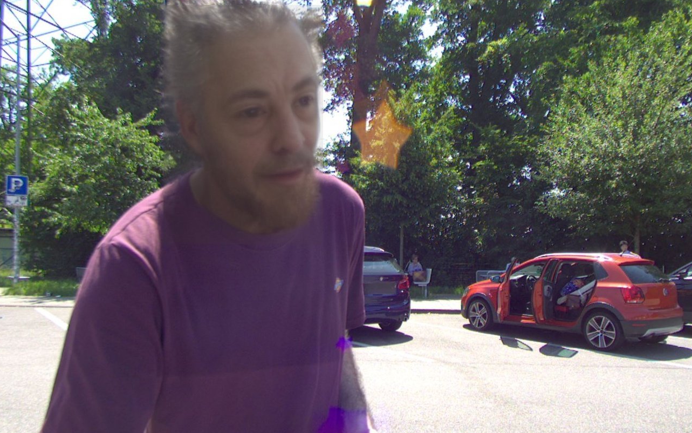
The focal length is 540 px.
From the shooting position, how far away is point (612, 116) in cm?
1715

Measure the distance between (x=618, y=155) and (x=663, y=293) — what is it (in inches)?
400

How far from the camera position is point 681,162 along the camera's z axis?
1497 centimetres

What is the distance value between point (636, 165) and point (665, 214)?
8.78ft

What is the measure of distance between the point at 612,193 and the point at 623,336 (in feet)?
38.4

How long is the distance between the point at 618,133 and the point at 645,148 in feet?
6.15

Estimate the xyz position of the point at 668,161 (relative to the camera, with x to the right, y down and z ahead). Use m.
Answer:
(10.31, -1.54, 15.59)

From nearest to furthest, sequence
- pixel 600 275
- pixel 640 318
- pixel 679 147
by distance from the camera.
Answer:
pixel 640 318 < pixel 600 275 < pixel 679 147

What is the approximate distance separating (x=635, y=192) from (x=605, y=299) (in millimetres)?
9985

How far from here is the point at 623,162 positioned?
16.1m

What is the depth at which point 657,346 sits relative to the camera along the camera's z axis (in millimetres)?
8131

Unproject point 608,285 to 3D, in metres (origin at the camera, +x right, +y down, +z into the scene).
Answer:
(4.46, 1.03, 8.08)

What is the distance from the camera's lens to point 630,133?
15161mm

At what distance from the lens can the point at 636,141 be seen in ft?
57.4

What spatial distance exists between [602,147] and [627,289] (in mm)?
10248

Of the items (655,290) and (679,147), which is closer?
(655,290)

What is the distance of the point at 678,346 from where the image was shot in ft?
26.8

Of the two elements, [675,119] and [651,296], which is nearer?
[651,296]

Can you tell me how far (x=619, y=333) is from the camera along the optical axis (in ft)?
25.8

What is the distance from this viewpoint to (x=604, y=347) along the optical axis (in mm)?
8012

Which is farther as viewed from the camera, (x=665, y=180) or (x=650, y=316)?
(x=665, y=180)

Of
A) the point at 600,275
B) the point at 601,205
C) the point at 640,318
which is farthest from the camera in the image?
the point at 601,205

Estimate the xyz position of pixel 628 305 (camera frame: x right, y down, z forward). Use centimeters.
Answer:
(462, 129, 779)
